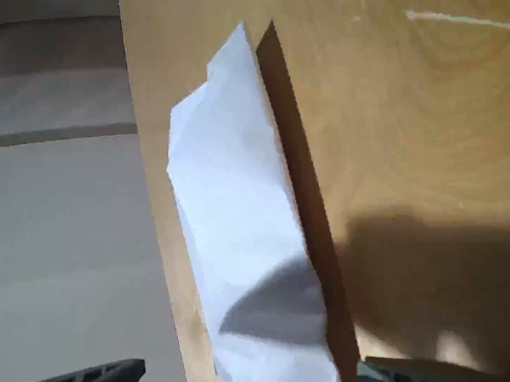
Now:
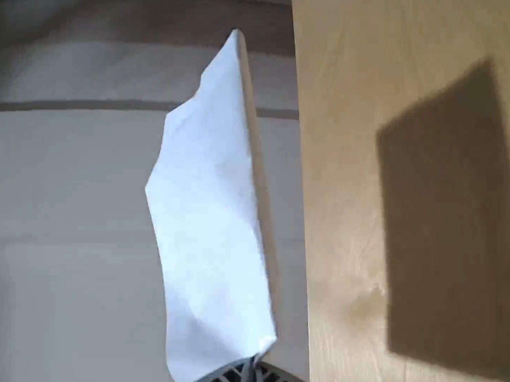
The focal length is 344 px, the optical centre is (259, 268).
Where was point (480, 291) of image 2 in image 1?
hidden
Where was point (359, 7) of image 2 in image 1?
[152, 60]
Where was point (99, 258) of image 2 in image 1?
[17, 296]
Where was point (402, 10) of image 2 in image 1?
[169, 68]
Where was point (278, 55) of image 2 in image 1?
hidden
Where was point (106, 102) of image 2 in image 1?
[3, 138]
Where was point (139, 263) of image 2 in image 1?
[58, 295]
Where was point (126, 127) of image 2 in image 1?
[23, 161]
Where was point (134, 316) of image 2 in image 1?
[63, 348]
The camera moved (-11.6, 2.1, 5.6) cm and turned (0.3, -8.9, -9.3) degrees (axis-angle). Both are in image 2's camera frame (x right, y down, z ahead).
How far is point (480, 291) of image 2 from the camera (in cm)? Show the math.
Same point in image 1: hidden, so can't triangulate
Depth by eye ~ 19.3 cm
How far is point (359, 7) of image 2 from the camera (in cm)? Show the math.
Same point in image 1: (152, 60)
Lens distortion: too large to triangulate
Depth by eye ~ 29.8 cm
